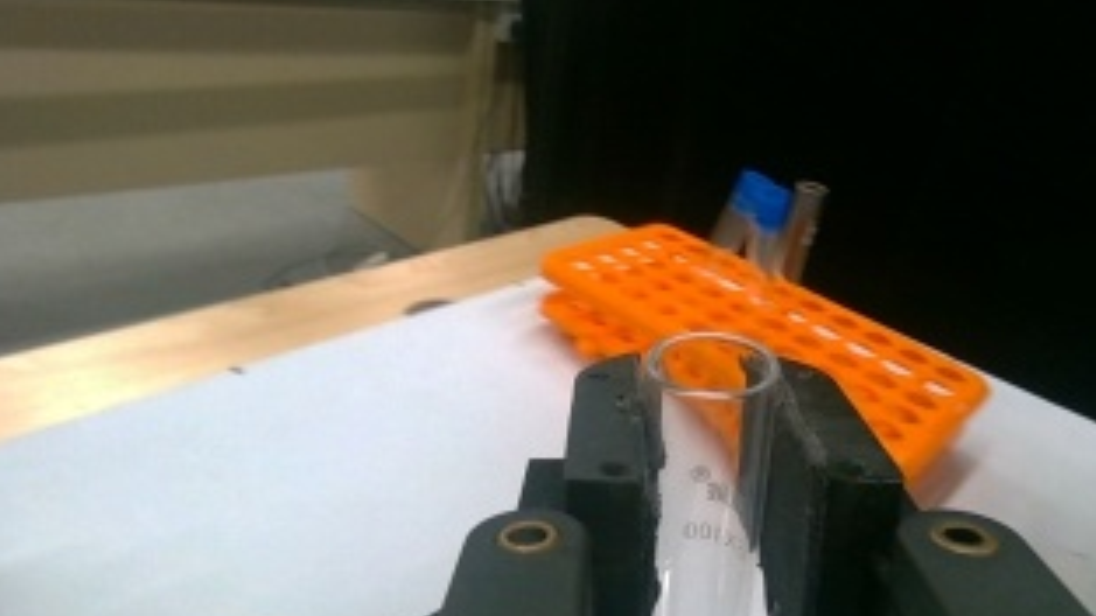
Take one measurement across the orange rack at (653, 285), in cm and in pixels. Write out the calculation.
True size: about 24.8 cm
Edge pixels: (544, 260), (964, 418)
Apparent size = sqrt((964 - 544)^2 + (418 - 260)^2) = 449 px
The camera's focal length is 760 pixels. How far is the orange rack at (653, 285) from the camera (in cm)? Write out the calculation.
Distance from the camera = focal length * true size / apparent size = 760 * 24.8 / 449 = 42.0 cm
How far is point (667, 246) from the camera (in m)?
0.502
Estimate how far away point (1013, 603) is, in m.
0.063
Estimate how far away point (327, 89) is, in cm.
155.3
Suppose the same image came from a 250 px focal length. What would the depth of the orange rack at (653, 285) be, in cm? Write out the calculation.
Distance from the camera = focal length * true size / apparent size = 250 * 24.8 / 449 = 13.8 cm
